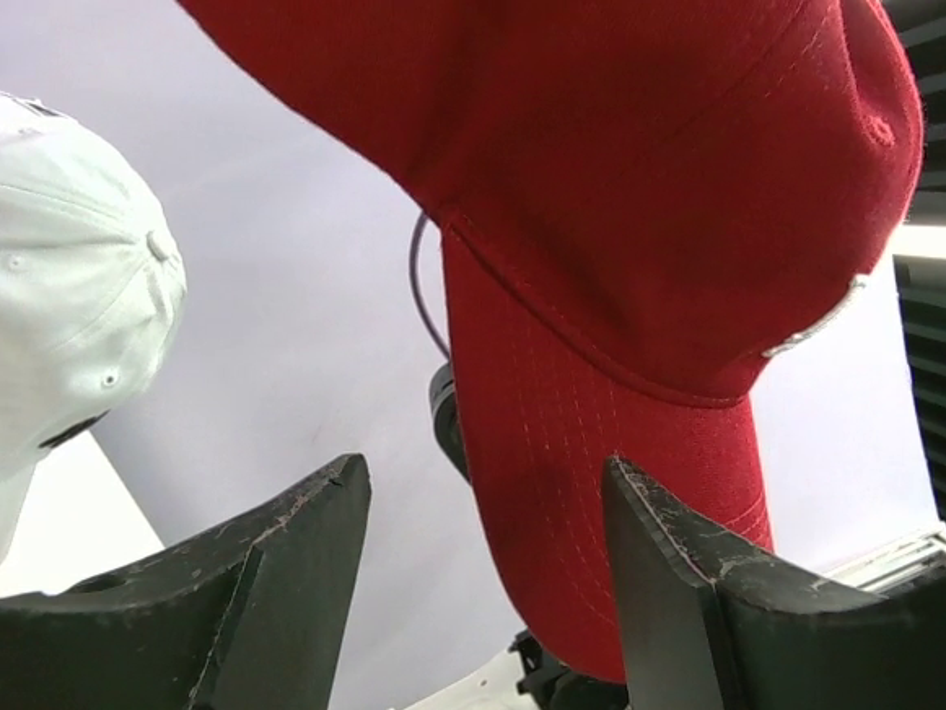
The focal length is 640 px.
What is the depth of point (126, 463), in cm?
70.4
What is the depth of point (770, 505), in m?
0.881
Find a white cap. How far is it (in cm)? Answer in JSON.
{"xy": [88, 261], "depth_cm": 30.0}
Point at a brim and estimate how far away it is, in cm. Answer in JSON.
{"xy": [544, 416], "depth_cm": 16.1}
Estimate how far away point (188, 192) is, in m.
0.673
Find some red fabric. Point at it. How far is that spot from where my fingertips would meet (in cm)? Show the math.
Where the fingertips would meet: pixel (482, 469), depth ≈ 14.9 cm
Red fabric: pixel (660, 183), depth ≈ 14.4 cm
Forward = object depth - fingertip depth = 14.4 - 14.9 = -0.5 cm
Right of the fingertips ≈ 4.0 cm
Down from the fingertips ≈ -6.5 cm
Distance = sqrt(forward^2 + right^2 + down^2) = sqrt((-0.5)^2 + 4.0^2 + (-6.5)^2) = 7.6 cm
